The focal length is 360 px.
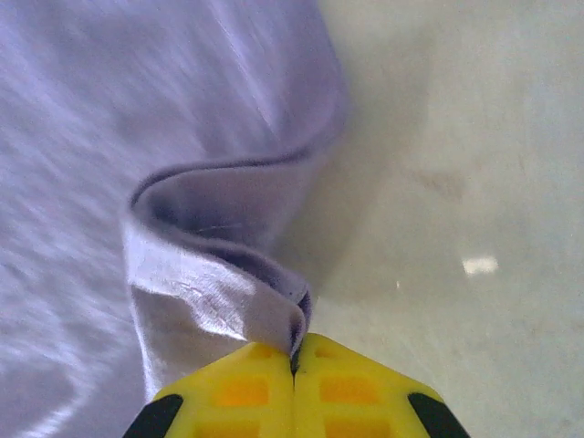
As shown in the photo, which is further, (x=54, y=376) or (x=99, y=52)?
(x=54, y=376)

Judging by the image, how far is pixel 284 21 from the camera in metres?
0.083

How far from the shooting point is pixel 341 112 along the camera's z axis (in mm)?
88

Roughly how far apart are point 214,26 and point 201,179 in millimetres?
38

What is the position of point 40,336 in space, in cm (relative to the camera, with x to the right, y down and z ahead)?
(-9.5, 4.4, 13.6)

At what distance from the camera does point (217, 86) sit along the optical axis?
92 mm

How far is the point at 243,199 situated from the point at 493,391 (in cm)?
9.4

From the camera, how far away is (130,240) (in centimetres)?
10.3

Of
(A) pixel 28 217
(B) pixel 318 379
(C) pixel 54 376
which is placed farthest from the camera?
(C) pixel 54 376

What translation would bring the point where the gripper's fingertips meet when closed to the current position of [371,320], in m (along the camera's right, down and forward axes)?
(0.024, -0.005, 0.014)

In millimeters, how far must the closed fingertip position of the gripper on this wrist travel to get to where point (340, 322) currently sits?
22

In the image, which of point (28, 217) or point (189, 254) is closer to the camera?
point (189, 254)

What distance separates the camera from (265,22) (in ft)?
0.276

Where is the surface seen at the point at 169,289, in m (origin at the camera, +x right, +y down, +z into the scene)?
(-0.033, 0.019, 0.099)

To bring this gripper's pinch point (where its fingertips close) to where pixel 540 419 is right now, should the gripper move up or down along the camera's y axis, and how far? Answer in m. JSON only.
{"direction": "down", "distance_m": 0.025}

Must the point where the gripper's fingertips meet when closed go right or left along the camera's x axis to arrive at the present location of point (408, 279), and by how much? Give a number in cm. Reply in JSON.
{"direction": "right", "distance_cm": 3.2}

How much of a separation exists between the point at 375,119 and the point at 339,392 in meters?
0.062

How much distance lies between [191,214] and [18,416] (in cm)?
13.9

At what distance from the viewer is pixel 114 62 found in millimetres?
94

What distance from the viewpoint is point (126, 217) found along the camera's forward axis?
0.104 metres

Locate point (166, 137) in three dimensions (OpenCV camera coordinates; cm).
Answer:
(-3.3, -2.3, 9.9)

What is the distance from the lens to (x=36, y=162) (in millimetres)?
109

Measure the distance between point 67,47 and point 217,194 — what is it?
0.185ft

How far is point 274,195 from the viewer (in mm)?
96

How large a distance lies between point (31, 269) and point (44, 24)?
0.263 ft

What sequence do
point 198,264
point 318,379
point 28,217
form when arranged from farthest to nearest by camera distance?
point 28,217, point 198,264, point 318,379

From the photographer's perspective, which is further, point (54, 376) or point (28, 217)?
point (54, 376)
